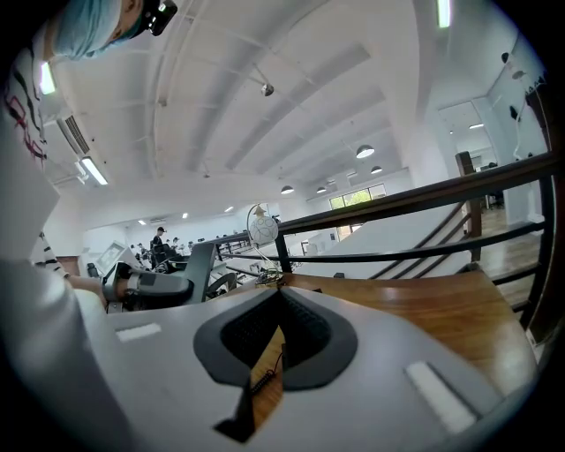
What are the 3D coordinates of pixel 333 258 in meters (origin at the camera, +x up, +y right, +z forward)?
(-0.175, 0.271, 0.654)

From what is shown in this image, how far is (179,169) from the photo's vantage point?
4009 mm

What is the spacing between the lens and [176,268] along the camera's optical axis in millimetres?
1466

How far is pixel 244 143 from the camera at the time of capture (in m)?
4.010

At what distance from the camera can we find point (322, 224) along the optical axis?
2.175ft

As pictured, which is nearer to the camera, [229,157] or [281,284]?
[281,284]

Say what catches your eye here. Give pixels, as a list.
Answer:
- coiled cord (264, 378)

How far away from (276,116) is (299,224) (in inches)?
155.17

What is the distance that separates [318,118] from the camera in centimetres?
338.7

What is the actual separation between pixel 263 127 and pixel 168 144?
9.224 feet

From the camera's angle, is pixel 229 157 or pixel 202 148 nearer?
pixel 202 148

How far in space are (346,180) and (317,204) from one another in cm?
195.5

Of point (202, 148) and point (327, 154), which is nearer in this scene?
point (202, 148)

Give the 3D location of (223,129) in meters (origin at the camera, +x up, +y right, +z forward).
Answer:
(2.626, -1.569, 3.096)

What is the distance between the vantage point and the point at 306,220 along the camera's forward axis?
0.719 meters

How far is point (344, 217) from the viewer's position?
22.45 inches

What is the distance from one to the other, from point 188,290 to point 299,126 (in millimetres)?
4881

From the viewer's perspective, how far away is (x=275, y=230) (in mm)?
624
